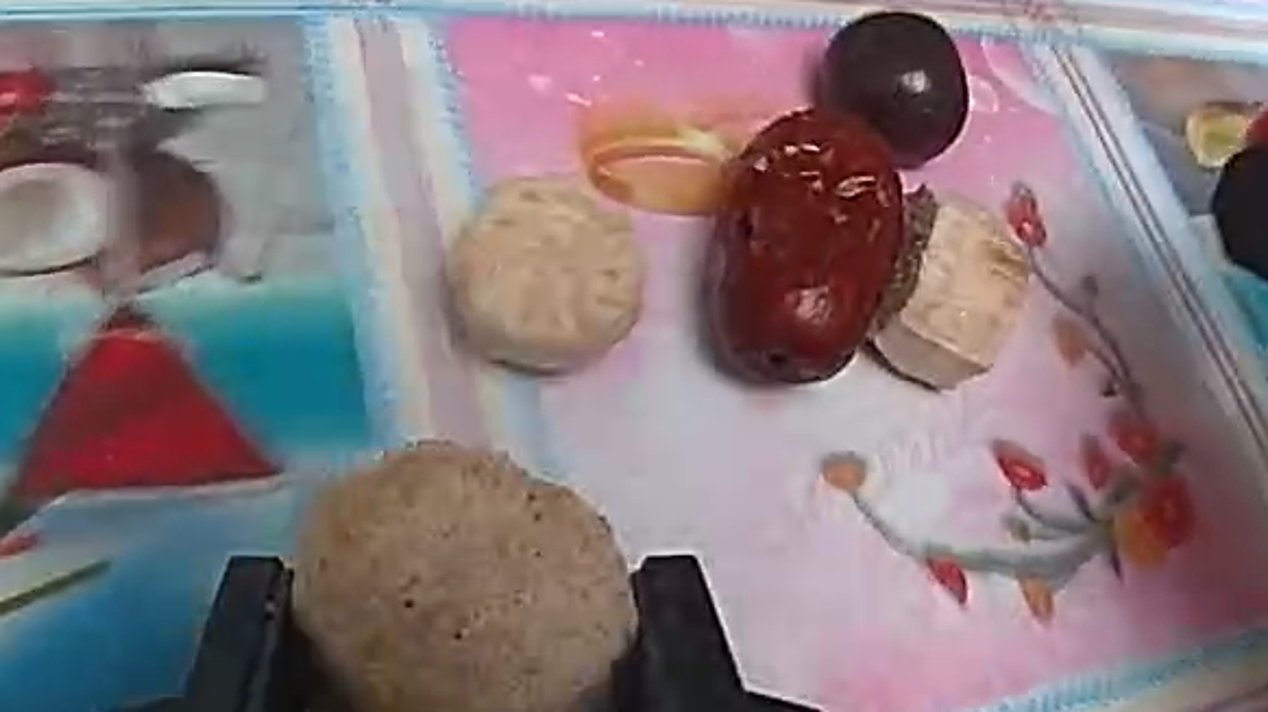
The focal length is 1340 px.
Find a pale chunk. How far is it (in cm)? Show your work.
Location: (961, 303)
Endpoints: (922, 383), (993, 217)
Size in pixels = √((993 − 922)² + (383 − 217)²) = 181 px
Real size ≈ 2.6 cm
Depth = focal length × real size / size in pixels = 1340 × 2.6 / 181 = 19.2 cm
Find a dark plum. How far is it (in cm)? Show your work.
Location: (896, 83)
Endpoints: (836, 33), (964, 128)
Size in pixels = √((964 − 836)² + (128 − 33)²) = 159 px
Real size ≈ 2.7 cm
Depth = focal length × real size / size in pixels = 1340 × 2.7 / 159 = 22.8 cm
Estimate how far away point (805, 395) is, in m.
0.193
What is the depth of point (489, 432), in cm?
17.7
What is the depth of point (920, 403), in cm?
19.6
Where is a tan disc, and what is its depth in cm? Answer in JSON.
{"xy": [545, 271], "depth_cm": 16.7}
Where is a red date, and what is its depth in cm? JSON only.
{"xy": [809, 242], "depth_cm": 18.1}
